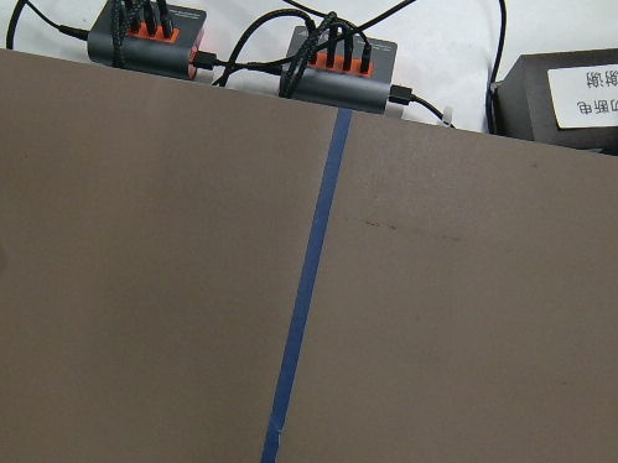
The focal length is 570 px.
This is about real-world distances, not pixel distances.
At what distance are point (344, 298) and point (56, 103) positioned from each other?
0.824 ft

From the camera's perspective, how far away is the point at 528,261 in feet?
1.271

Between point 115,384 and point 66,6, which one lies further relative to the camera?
point 66,6

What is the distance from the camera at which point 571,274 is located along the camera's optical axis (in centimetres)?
38.6

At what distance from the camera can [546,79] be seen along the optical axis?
453 millimetres

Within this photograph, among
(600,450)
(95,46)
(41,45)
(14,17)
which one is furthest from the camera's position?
(41,45)

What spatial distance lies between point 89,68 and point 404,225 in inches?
10.02

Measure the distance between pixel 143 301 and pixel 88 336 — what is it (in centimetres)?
4.3

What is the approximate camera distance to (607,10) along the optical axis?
1.781ft

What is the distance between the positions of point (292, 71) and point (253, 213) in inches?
5.05

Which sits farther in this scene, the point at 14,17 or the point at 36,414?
the point at 14,17

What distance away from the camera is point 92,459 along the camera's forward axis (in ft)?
1.165

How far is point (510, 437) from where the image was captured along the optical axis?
36.1 cm

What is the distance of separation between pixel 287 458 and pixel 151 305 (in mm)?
134

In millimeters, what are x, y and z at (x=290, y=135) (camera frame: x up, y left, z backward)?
(68, 13, -406)

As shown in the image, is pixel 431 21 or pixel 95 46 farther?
pixel 431 21

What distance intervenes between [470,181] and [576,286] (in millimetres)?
98

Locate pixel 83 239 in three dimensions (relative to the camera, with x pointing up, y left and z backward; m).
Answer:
(-0.005, 0.156, -0.389)

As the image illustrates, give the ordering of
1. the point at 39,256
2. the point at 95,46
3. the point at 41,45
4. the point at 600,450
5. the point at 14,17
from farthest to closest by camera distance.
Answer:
1. the point at 41,45
2. the point at 95,46
3. the point at 14,17
4. the point at 39,256
5. the point at 600,450

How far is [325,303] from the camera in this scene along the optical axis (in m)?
0.380

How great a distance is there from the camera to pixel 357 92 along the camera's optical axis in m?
0.490

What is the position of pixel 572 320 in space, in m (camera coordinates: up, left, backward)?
(-0.058, -0.171, -0.379)

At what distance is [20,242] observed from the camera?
0.389 m
